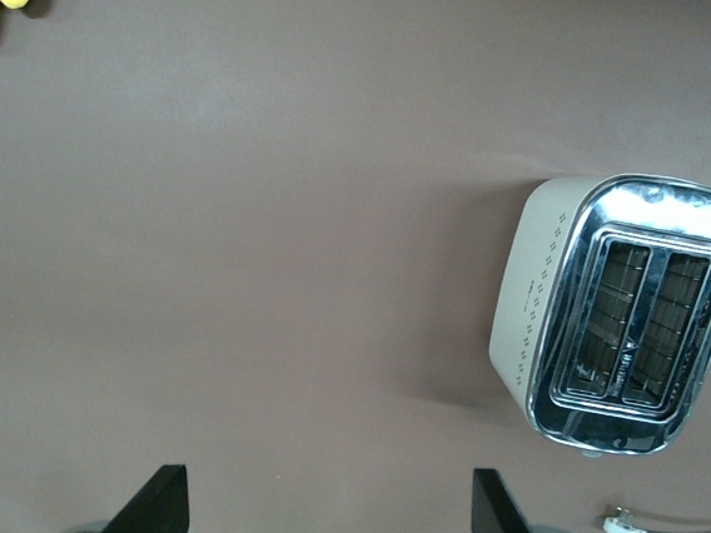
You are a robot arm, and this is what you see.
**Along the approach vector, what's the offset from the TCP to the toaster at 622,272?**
0.283 m

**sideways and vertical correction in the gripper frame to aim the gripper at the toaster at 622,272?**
0.248 m to the right, then 0.055 m up

